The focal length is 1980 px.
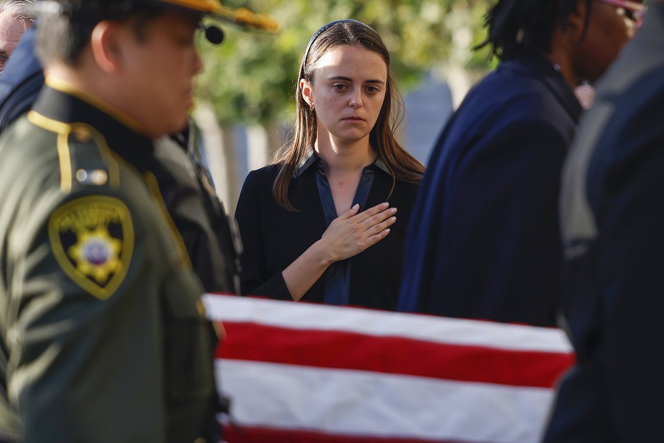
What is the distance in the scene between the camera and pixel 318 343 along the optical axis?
505 cm

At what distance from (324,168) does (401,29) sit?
19272 millimetres

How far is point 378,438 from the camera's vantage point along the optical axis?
193 inches

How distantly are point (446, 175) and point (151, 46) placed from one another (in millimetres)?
1605

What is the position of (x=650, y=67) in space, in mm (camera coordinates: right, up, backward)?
(618, 299, -3832)

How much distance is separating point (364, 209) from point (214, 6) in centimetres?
367

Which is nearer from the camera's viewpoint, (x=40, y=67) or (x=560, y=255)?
(x=560, y=255)

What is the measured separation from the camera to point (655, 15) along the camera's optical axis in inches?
158

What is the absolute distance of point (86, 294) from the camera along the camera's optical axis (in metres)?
3.64

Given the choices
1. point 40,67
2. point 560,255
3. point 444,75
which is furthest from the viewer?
point 444,75

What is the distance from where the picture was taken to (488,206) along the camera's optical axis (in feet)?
17.4

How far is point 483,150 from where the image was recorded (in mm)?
5348

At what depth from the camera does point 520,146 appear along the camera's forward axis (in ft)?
17.3

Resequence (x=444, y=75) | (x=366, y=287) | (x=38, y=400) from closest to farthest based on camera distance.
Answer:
(x=38, y=400) < (x=366, y=287) < (x=444, y=75)

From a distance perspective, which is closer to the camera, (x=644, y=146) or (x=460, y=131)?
(x=644, y=146)

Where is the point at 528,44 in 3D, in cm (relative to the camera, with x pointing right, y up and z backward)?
(57, 51, -571)

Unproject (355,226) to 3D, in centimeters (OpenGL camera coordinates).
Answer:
(9, -2, -762)

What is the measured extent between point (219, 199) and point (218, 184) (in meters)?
40.1

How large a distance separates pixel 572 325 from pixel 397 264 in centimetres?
376

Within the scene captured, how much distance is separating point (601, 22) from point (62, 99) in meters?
1.92

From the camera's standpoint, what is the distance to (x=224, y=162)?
43781 mm

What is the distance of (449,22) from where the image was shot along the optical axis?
82.6 feet

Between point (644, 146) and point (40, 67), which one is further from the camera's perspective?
point (40, 67)
